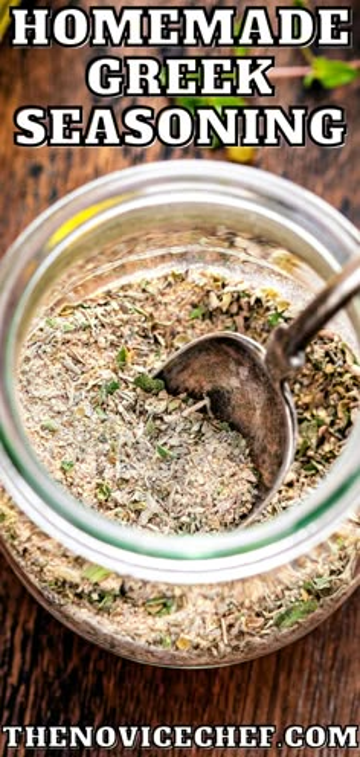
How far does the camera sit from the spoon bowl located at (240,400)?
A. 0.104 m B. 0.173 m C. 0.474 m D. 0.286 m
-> C
